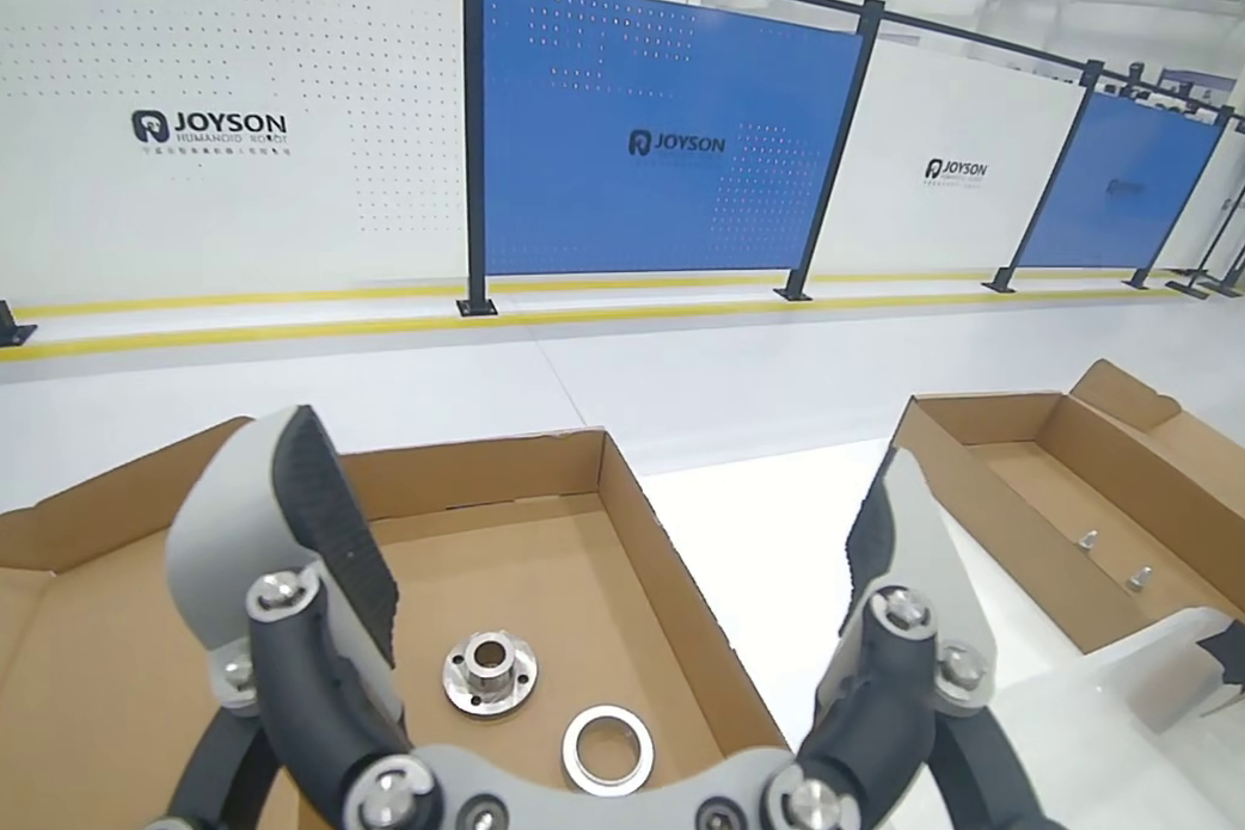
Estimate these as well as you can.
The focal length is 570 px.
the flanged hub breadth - 58 mm
